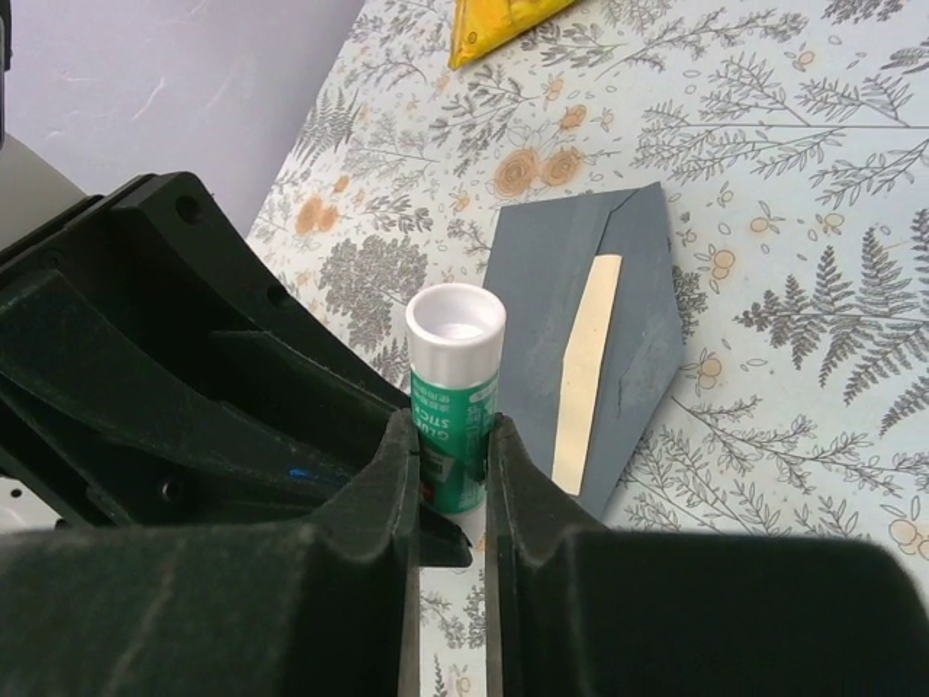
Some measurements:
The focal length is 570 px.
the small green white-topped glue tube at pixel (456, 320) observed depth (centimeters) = 11.7
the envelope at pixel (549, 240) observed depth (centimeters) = 38.6
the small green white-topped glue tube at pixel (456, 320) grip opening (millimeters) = 18
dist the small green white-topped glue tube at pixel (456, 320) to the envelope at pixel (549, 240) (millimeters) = 285
